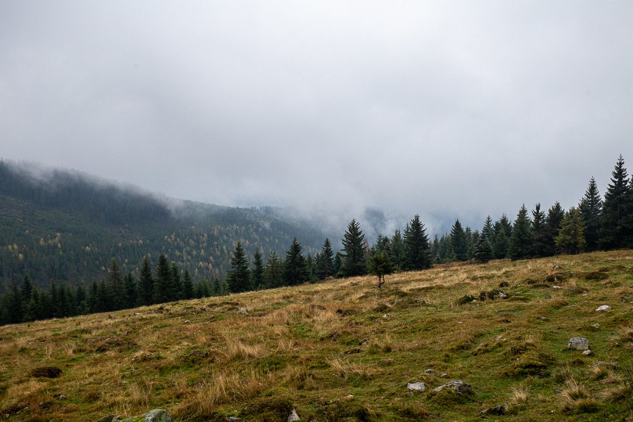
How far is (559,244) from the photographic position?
183ft

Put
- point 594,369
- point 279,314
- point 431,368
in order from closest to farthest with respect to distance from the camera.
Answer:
1. point 594,369
2. point 431,368
3. point 279,314

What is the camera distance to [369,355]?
10.3m

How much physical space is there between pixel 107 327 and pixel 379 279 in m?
22.6

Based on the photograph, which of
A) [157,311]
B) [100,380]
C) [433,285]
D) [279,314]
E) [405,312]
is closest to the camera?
[100,380]

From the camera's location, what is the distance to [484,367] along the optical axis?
8148 millimetres

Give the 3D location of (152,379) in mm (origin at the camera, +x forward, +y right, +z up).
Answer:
(10227, -5536, -5714)

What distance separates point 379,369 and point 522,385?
11.4ft

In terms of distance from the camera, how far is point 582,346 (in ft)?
26.8

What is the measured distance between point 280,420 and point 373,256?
2633cm

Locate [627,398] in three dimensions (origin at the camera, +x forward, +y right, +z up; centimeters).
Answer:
(491, 506, -305)

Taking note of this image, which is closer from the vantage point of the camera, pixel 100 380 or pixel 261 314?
pixel 100 380

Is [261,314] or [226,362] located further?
[261,314]

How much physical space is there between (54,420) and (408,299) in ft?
53.9

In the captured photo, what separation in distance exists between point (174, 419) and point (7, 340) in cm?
2259

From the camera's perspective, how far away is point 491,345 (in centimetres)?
935

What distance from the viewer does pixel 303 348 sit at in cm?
1184

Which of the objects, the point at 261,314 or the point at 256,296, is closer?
the point at 261,314

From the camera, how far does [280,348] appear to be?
11.9 m

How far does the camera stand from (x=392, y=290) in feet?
80.1

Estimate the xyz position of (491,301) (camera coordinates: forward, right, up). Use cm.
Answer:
(1620, 940, -484)

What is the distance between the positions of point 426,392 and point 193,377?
7331mm

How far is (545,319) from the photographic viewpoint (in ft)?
38.0
